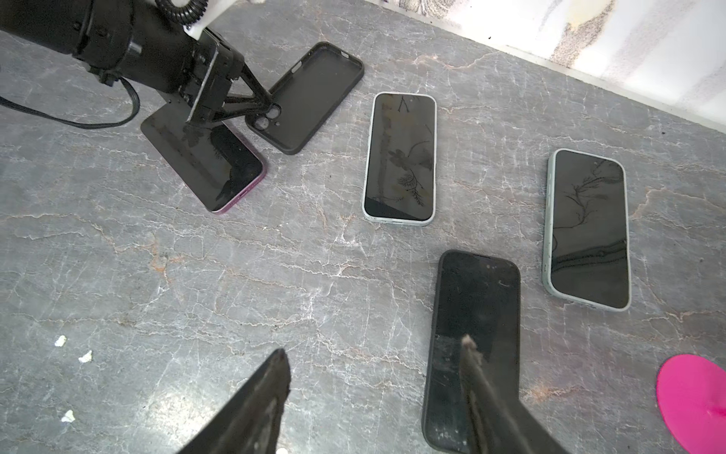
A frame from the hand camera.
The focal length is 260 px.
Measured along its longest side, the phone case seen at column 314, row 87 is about 15.1 centimetres.
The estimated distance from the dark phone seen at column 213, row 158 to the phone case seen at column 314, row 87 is 14.0 centimetres.
